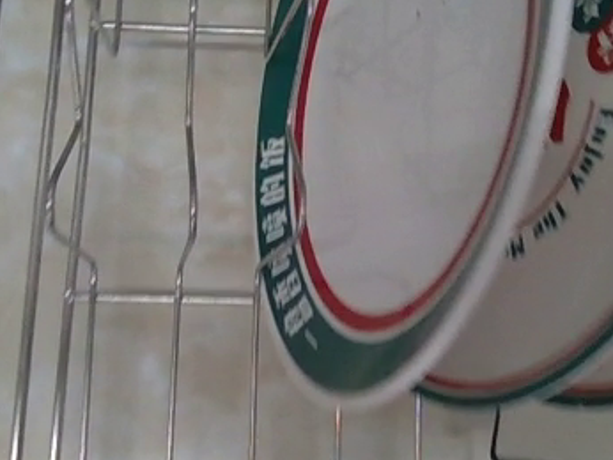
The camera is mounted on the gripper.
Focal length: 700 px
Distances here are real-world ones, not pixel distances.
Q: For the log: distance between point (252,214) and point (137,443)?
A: 0.102 metres
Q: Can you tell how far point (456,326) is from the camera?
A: 0.137 metres
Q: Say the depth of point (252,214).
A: 0.294 metres
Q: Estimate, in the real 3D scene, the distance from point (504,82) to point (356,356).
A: 0.081 metres
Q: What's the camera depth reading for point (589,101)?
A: 0.173 metres
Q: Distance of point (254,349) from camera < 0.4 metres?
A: yes
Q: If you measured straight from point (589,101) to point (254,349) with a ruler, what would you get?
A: 0.161 metres
